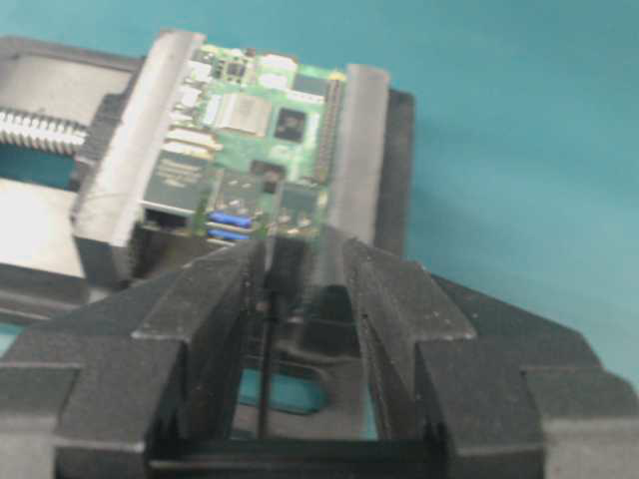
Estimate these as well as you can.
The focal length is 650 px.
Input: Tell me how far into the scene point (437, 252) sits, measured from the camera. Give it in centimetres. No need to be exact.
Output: 28cm.
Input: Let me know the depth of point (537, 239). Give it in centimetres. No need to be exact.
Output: 30cm.
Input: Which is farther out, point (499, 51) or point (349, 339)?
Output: Point (499, 51).
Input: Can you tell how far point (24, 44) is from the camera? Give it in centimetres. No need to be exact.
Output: 30cm.
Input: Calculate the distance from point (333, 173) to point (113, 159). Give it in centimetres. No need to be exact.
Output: 7cm.
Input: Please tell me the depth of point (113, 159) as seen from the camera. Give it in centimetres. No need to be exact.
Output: 21cm.
